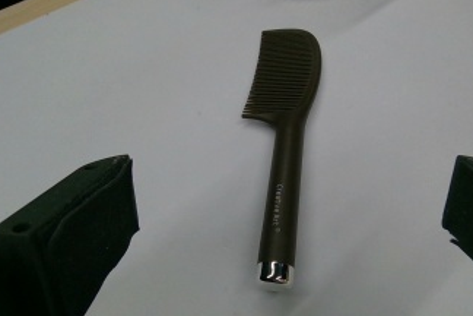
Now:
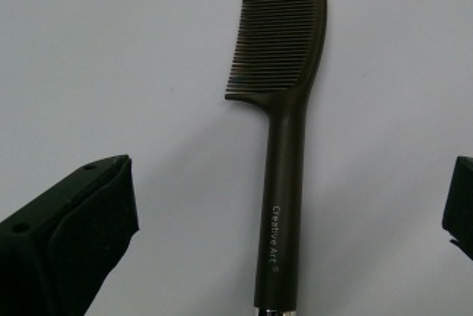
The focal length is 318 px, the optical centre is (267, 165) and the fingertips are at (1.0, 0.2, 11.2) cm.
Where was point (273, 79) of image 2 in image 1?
[279, 103]
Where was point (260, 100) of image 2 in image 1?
[269, 118]
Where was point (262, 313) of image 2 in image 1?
[264, 266]
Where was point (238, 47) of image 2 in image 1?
[253, 84]
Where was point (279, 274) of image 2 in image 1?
[281, 234]
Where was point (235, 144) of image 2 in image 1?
[247, 150]
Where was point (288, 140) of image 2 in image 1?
[290, 141]
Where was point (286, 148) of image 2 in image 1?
[289, 146]
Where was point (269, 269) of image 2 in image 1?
[272, 230]
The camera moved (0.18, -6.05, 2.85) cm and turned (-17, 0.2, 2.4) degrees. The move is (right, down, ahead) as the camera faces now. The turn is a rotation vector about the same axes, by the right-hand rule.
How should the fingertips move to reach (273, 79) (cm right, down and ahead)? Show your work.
Same point in image 1: (279, 103)
Lens distortion: small
Without the rotation = (279, 103) rotated by (17, -0.2, -2.4) degrees = (274, -5)
Disparity in y = -5 - 79 = -84 px
Pixels from centre = -5 - 165 = -170 px
Depth = (focal length * move down - pixels from centre * move ahead) / disparity = (318 * (-6.05) - (-170) * 2.85) / (-84) = (-1923.9 - (-484.5)) / (-84) = -1439.4 / (-84) = 17.1 cm
Right of the camera = (x - centre x) * depth / focal length = (273 - 267) * 17.1 / 318 = 0.3 cm
Down from the camera = (y - centre y) * depth / focal length = (79 - 165) * 17.1 / 318 = -4.6 cm
From the fingertips = (right, down, depth) - fingertips = (0.3, -4.6, 17.1) - (1.0, 0.2, 11.2) = (-0.7, -4.8, 5.9) cm
Between the fingers? no
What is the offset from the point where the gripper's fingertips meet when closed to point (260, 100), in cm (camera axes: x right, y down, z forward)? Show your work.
Same point in image 1: (269, 118)
Lens distortion: small
Without the rotation = (269, 118) rotated by (17, -0.2, -2.4) degrees = (264, 14)
Disparity in y = 14 - 100 = -86 px
Pixels from centre = 14 - 165 = -151 px
Depth = (focal length * move down - pixels from centre * move ahead) / disparity = (318 * (-6.05) - (-151) * 2.85) / (-86) = (-1923.9 - (-430.35)) / (-86) = -1493.55 / (-86) = 17.4 cm
Right of the camera = (x - centre x) * depth / focal length = (260 - 267) * 17.4 / 318 = -0.4 cm
Down from the camera = (y - centre y) * depth / focal length = (100 - 165) * 17.4 / 318 = -3.6 cm
From the fingertips = (right, down, depth) - fingertips = (-0.4, -3.6, 17.4) - (1.0, 0.2, 11.2) = (-1.4, -3.8, 6.2) cm
Between the fingers? no
